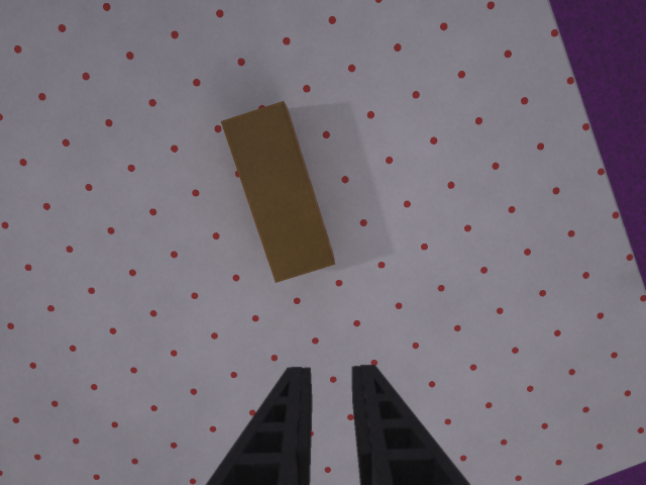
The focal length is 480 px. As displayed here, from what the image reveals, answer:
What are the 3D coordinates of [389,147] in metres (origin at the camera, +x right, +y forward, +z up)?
(0.035, 0.250, 0.050)

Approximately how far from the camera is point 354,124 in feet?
0.815

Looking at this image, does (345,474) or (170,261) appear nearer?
(170,261)

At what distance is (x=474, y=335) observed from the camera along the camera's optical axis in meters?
0.268

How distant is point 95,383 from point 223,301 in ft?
0.289

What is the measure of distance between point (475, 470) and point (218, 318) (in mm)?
174

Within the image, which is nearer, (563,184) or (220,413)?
(563,184)

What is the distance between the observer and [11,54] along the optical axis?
0.242 meters

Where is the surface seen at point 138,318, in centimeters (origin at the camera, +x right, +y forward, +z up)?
(-10.2, 26.5, -4.2)

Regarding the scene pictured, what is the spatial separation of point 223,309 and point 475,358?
5.66 inches

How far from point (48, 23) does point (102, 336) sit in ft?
0.540

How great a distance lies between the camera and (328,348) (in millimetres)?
268

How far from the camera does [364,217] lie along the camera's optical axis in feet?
0.841

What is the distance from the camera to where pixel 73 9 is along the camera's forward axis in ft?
0.782

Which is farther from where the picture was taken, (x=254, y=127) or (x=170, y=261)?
(x=170, y=261)

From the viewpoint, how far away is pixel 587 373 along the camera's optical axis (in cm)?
27.2

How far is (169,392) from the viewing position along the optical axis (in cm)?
27.2
